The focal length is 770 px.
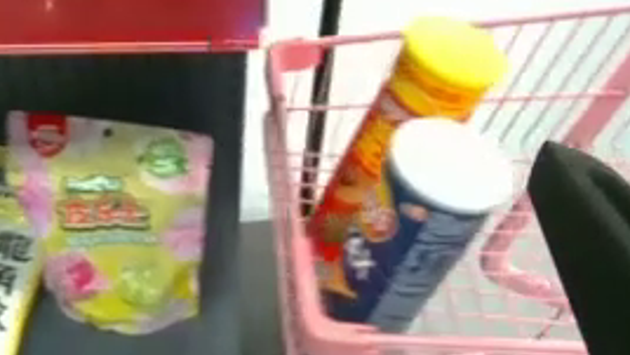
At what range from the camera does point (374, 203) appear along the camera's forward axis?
1.541ft

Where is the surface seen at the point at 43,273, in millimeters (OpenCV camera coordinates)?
(-242, 87, 662)

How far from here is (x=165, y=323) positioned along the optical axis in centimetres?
68.4

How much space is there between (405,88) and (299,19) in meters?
1.412

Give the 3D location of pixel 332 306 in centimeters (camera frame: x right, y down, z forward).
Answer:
(0.9, 8.6, 52.1)

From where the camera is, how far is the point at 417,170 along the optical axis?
43.6 cm

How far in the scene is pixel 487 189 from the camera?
438 millimetres

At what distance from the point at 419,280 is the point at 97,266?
0.958 feet

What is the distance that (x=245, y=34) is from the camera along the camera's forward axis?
376 millimetres

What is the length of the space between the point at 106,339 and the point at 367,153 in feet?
0.960

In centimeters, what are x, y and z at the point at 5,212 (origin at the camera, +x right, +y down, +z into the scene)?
(-30.3, 3.5, 72.2)

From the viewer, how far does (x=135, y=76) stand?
2.495 ft

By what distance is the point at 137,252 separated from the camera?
626mm

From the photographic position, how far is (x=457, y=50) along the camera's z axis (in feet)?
1.720

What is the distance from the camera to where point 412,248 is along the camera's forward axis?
452 mm
